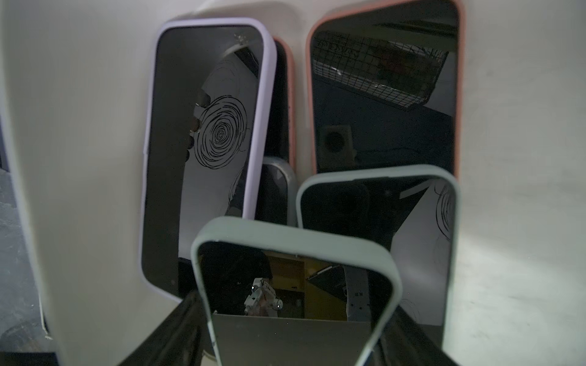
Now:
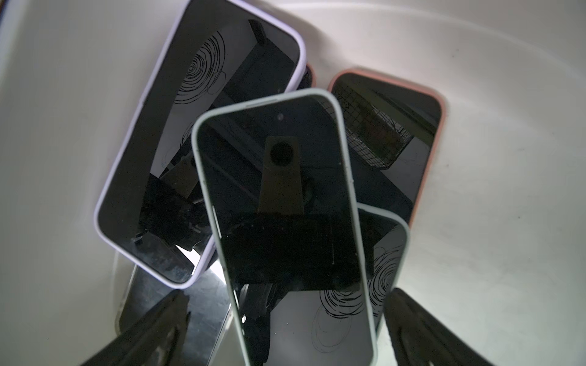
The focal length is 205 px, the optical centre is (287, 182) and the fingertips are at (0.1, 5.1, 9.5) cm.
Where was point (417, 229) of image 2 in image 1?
[467, 167]
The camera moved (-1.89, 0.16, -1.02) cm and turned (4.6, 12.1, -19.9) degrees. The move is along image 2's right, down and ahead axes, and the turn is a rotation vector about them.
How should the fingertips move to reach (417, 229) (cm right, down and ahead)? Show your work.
Same point in image 1: (467, 167)
Lens distortion: small
With the camera's turn undone = (467, 167) rotated by (-4.6, -12.1, 19.9) degrees = (396, 231)
Parallax in x = 396 − 417 = -21 px
Pixels from centre = 396 − 287 = 109 px
Depth = (focal length × move right − pixels from centre × move ahead) / parallax = (205 × (-1.89) − 109 × (-1.02)) / (-21) = (-387.45 − (-111.18)) / (-21) = -276.27 / (-21) = 13.2 cm
Right of the camera ≈ 8.4 cm
Down from the camera ≈ 2.8 cm
From the fingertips = (right, down, depth) − fingertips = (8.4, 2.8, 13.2) − (0.1, 5.1, 9.5) = (8.3, -2.3, 3.7) cm
Between the fingers? no
